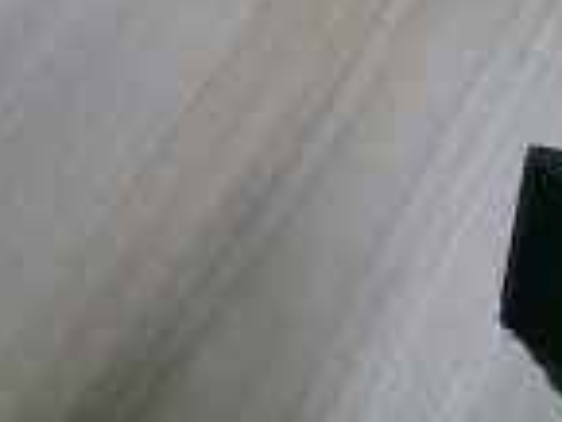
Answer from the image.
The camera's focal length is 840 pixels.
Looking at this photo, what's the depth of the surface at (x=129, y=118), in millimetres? around 161 millimetres
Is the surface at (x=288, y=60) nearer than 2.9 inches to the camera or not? no
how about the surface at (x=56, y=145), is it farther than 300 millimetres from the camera no
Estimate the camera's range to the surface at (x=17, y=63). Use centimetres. around 15.8 centimetres
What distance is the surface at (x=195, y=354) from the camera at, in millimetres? around 153 millimetres
